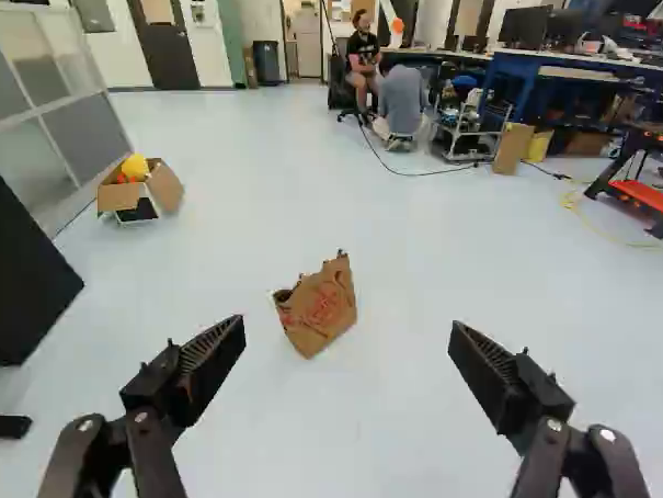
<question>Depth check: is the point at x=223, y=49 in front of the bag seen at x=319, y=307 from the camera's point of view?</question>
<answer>No</answer>
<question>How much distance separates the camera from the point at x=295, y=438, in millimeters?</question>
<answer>816 millimeters</answer>
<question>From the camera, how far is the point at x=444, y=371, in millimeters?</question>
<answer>976 millimeters</answer>
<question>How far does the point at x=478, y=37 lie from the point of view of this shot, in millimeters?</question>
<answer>5921 millimeters</answer>
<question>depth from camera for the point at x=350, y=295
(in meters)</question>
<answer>1.106 meters</answer>
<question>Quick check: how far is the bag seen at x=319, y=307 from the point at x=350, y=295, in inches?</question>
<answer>6.4 inches</answer>
